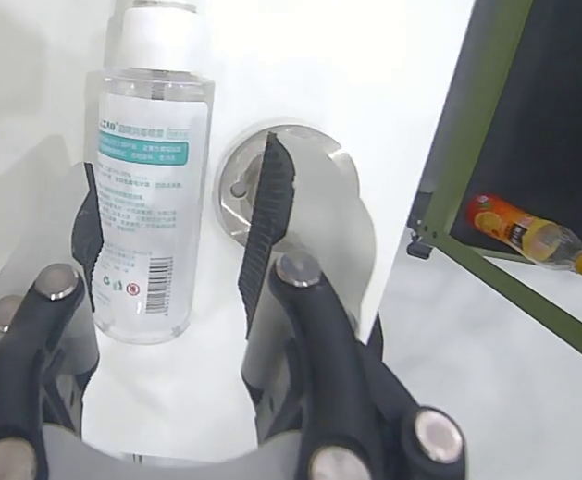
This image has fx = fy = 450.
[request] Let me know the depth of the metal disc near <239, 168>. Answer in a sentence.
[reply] It's 7.1 inches away.
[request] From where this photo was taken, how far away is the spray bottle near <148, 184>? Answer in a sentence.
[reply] It's about 5.3 inches away.
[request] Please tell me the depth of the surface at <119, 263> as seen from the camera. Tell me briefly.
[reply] Around 5.6 inches.
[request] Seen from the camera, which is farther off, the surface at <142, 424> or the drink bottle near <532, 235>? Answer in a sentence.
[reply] The drink bottle near <532, 235> sits farther back.
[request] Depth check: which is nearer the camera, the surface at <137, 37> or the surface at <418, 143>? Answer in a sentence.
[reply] The nearer one is the surface at <137, 37>.
